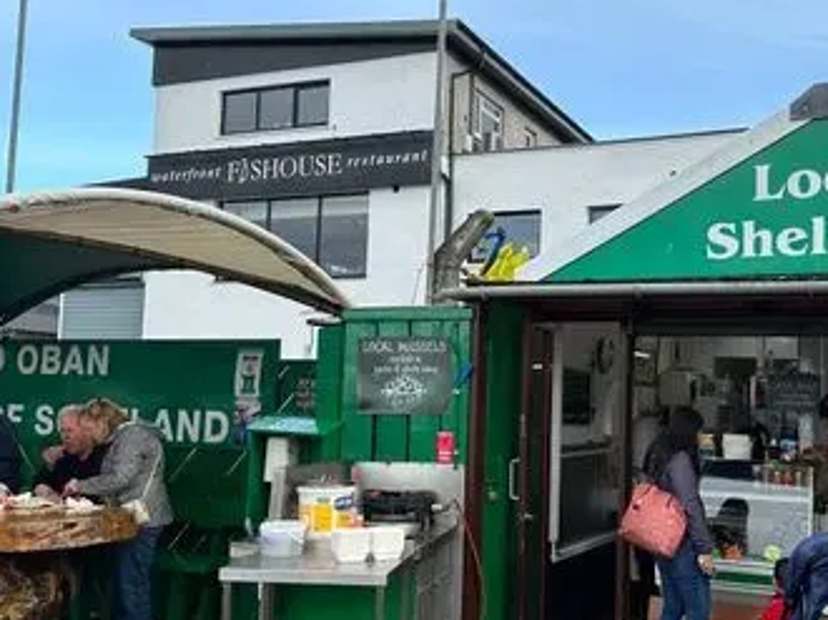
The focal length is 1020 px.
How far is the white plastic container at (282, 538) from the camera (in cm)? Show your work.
Endpoints: (257, 537), (305, 537)
Physical span ≈ 21.4 cm
Apparent span = 305 − 257 = 48 px
Distance = focal length × physical span / apparent span = 1020 × 21.4 / 48 = 454.8 cm
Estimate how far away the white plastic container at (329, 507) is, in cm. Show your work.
Endpoints: (297, 510), (360, 510)
Physical span ≈ 30.0 cm
Apparent span = 360 − 297 = 63 px
Distance = focal length × physical span / apparent span = 1020 × 30.0 / 63 = 485.7 cm
